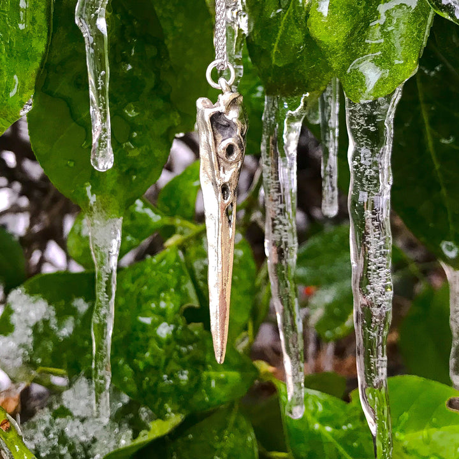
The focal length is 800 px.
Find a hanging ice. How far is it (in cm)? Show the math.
Location: (284, 233)
Opposite edges: (276, 98), (292, 416)
Span in the image = sqrt((292 - 276)^2 + (416 - 98)^2) = 318 px
True span: about 6.3 cm
Depth = focal length * true span / span in the image = 800 * 6.3 / 318 = 15.8 cm
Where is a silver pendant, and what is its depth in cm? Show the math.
Location: (221, 198)
Opposite edges: (219, 363), (221, 78)
Span in the image = sqrt((221 - 219)^2 + (363 - 78)^2) = 285 px
True span: about 5.0 cm
Depth = focal length * true span / span in the image = 800 * 5.0 / 285 = 14.0 cm
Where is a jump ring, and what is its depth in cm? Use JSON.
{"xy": [213, 67], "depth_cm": 14.3}
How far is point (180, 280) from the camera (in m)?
0.192
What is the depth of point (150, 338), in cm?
18.2
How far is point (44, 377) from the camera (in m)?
0.217
